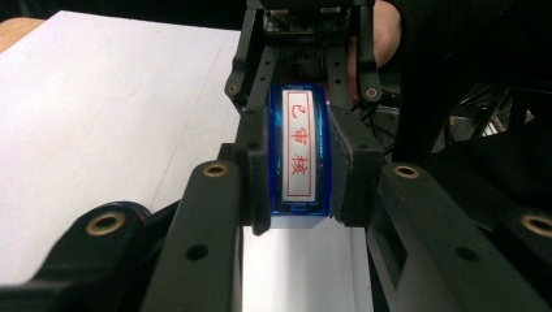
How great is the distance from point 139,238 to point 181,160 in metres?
0.25

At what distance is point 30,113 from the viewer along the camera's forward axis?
330mm

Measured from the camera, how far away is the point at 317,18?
160 mm

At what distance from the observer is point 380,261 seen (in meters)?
0.08

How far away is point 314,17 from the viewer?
0.526 feet

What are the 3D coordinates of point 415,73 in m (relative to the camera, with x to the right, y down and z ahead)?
(0.174, -0.103, 0.351)

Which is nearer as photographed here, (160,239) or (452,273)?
(452,273)

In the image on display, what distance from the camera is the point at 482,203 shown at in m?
0.28

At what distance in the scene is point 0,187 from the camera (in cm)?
26.5

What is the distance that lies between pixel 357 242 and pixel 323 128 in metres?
0.18

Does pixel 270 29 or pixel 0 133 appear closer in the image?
pixel 270 29

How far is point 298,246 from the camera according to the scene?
0.25 metres

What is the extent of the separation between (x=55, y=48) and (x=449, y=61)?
541 mm

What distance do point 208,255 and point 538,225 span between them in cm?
7.3

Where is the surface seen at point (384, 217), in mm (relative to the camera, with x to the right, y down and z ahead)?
(31, 17, 80)

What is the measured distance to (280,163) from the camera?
0.357 feet

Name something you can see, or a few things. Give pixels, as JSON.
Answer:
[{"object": "blue see-through stamp", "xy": [298, 152]}]

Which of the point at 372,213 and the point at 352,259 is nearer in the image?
the point at 372,213
